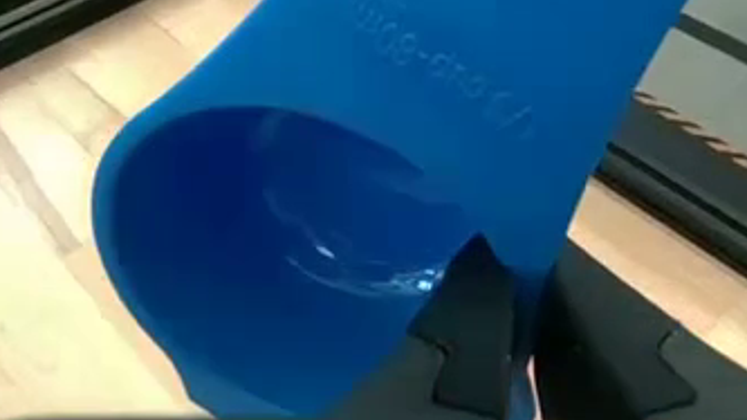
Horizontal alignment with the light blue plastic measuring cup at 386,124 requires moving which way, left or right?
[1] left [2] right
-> 1
